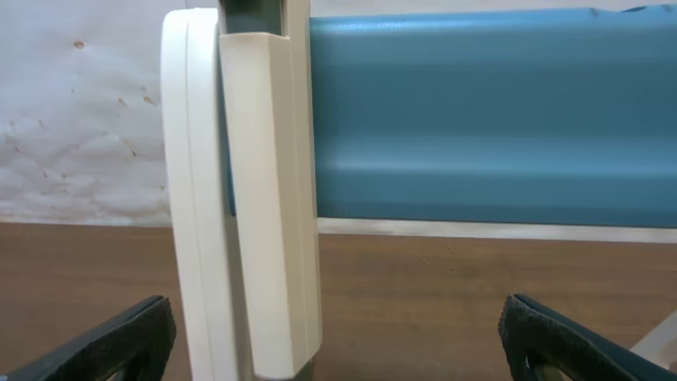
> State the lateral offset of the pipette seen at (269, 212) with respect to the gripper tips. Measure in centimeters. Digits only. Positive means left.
+2.0
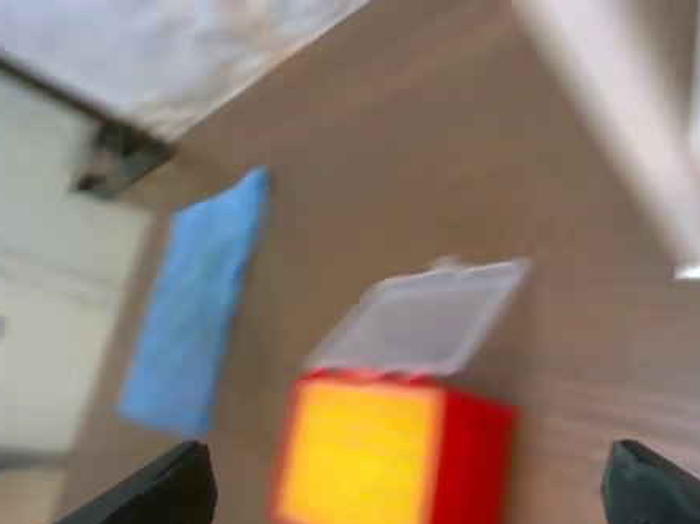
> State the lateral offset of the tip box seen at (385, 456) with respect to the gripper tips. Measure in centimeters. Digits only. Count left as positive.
+1.2
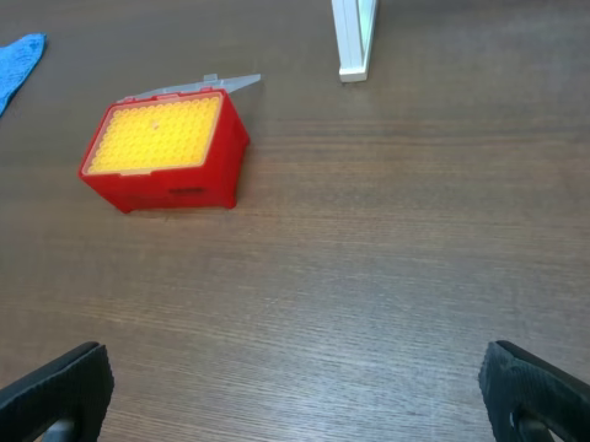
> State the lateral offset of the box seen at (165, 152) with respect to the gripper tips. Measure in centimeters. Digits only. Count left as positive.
+10.9
